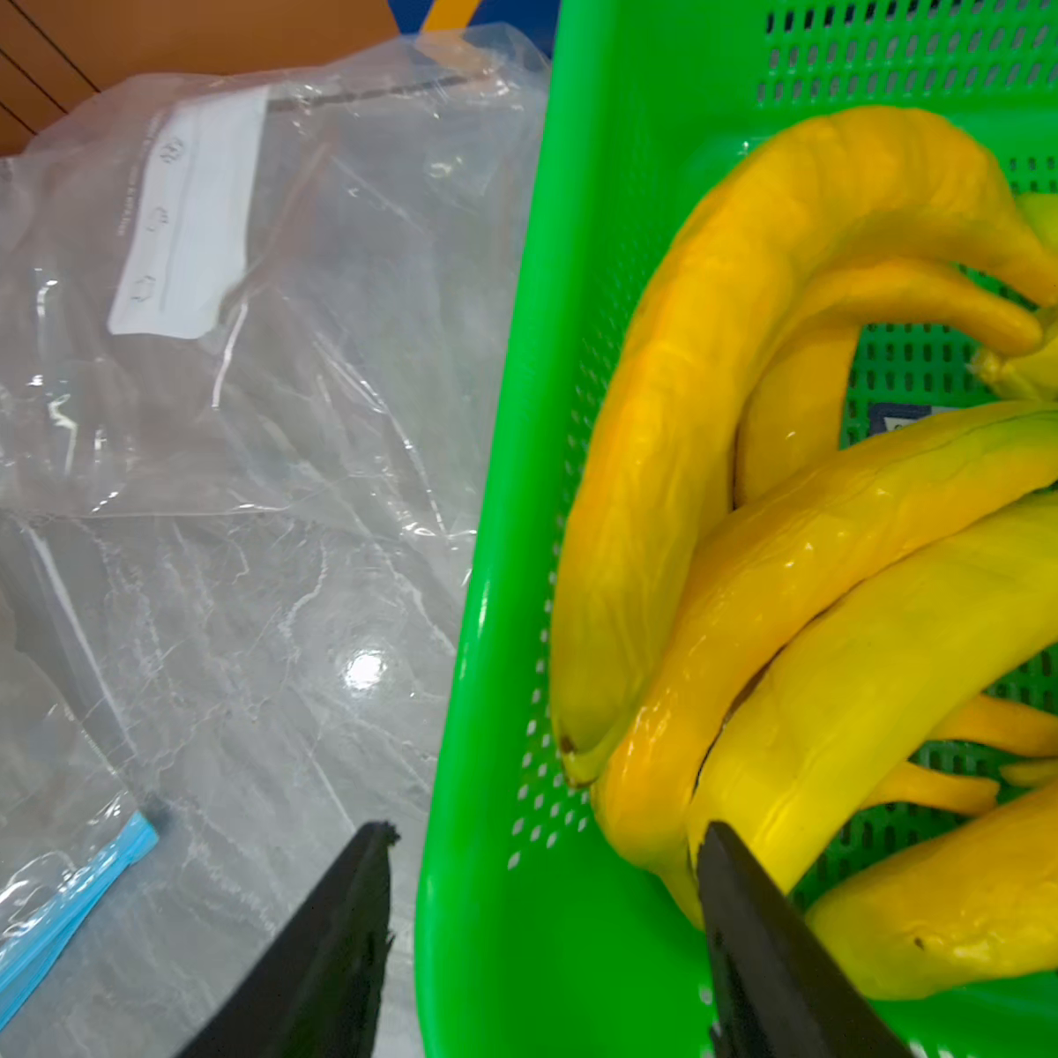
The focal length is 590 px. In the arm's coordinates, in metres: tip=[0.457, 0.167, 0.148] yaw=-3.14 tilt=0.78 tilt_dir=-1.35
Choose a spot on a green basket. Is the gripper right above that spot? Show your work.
Green basket: at (478, 643)
Where the gripper would land: (605, 793)
Gap right in the picture ≈ -0.024 m
Gap up in the picture ≈ 0.034 m
Picture right, in the arm's axes = (cos(yaw), sin(yaw)) = (cos(-3.14), sin(-3.14)) = (-1.000, -0.002)
Picture up, in the arm's axes = (-sin(yaw), cos(yaw)) = (0.002, -1.000)
Move = gap right · picture right + gap up · picture up = -0.024 · (-1.000, -0.002) + 0.034 · (0.002, -1.000) = (0.024, -0.034) m
New position = tip + move = (0.457, 0.167) + (0.024, -0.034) = (0.481, 0.133) m
Distance to move = √(0.024² + (-0.034)²) = 0.042 m
Lined up (within 0.02 m)? 0.042 ≥ 0.02, so no
